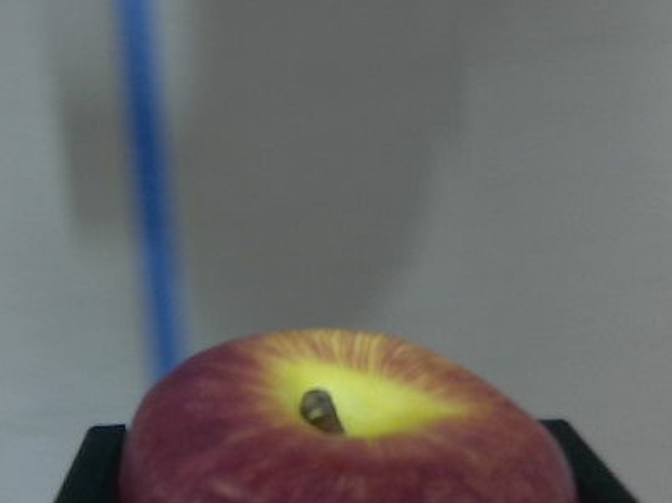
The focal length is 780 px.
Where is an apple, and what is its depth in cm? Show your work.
Location: (311, 447)
Edges: (124, 448), (559, 448)
Size in pixels = 559 - 124 = 435 px
True size ≈ 7.3 cm
Distance = focal length × true size / size in pixels = 780 × 7.3 / 435 = 13.1 cm
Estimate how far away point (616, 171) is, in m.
0.251
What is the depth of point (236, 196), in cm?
23.9
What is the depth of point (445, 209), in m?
0.248
